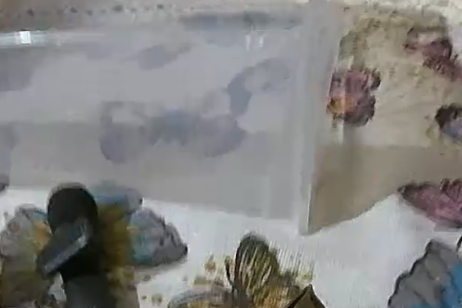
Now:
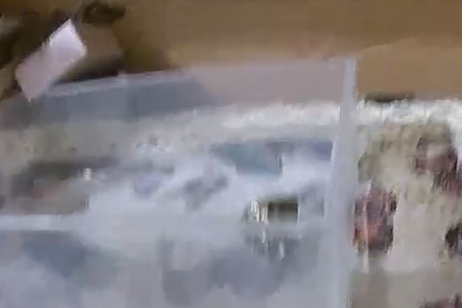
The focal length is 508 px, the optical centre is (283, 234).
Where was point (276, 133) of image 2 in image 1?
[251, 6]
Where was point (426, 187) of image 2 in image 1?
[415, 66]
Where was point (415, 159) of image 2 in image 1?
[405, 41]
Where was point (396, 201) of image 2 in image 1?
[380, 79]
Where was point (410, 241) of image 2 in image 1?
[394, 117]
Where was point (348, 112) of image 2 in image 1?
out of view
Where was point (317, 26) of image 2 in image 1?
out of view
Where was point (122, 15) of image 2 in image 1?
out of view
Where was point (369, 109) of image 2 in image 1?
out of view
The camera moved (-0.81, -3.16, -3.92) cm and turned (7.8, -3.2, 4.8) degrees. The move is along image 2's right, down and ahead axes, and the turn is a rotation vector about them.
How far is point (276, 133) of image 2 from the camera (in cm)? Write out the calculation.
Same point in image 1: (251, 6)
Lens distortion: too large to triangulate
Depth by eye ≈ 37.2 cm
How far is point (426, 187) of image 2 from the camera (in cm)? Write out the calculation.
Same point in image 1: (415, 66)
Lens distortion: too large to triangulate
Depth by eye ≈ 30.3 cm
